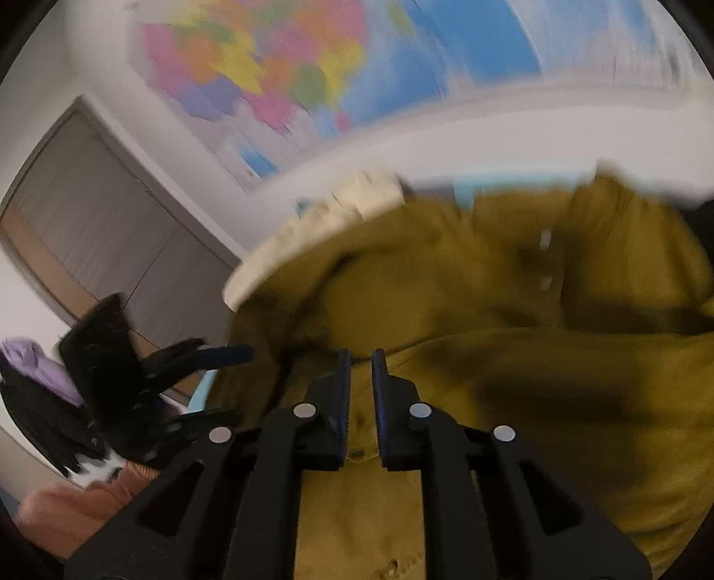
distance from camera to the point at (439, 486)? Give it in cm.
4.7
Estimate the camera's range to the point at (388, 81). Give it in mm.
255
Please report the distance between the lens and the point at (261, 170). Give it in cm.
60.1
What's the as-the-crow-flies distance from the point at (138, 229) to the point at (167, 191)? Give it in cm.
28.1
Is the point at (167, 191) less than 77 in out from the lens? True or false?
True.
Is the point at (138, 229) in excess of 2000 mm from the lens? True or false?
False.
